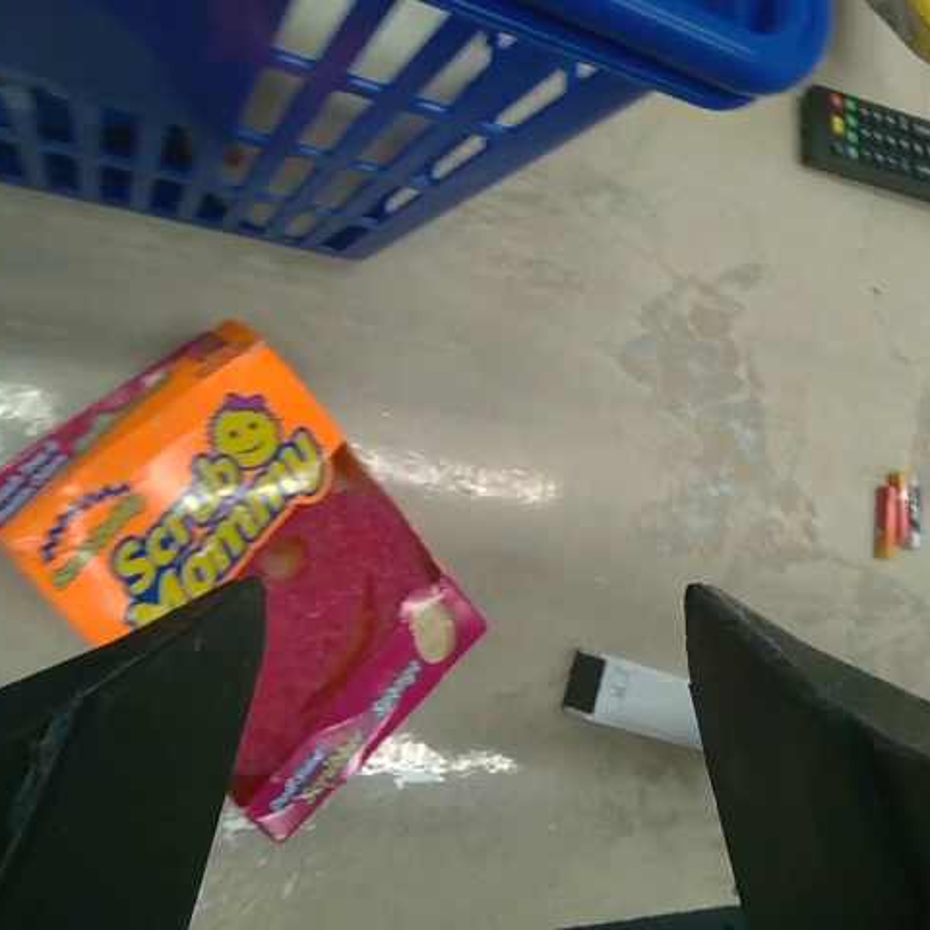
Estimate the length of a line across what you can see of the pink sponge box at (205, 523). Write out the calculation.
Physical size ≈ 15.4 cm
Edges: (95, 403), (392, 728)
Size in pixels = √((392 − 95)² + (728 − 403)²) = 440 px
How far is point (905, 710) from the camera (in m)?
0.085
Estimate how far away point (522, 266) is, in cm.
35.2
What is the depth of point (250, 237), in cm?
29.2
